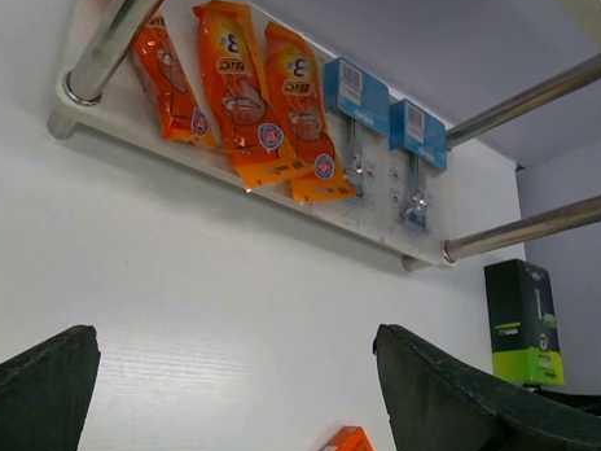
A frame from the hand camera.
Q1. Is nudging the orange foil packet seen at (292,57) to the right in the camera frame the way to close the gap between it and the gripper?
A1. No.

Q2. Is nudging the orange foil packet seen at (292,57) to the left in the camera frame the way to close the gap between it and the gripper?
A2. Yes.

